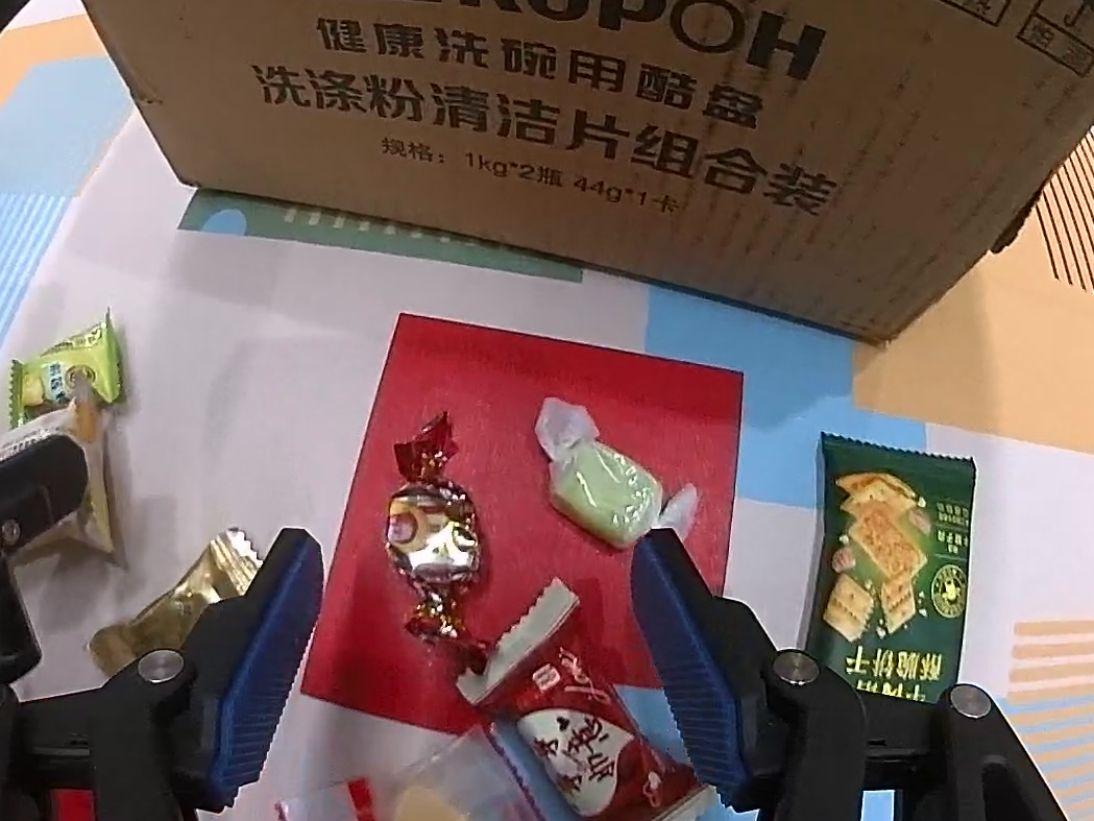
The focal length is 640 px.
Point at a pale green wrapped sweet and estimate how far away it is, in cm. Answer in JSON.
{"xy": [609, 500], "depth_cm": 14.4}
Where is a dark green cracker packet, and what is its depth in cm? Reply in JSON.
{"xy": [885, 568], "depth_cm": 13.0}
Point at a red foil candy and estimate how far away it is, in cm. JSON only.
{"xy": [432, 536], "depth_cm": 13.7}
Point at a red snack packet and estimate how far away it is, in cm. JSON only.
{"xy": [583, 766], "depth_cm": 11.2}
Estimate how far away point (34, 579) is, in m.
0.151
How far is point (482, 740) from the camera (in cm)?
12.8
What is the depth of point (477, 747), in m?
0.127
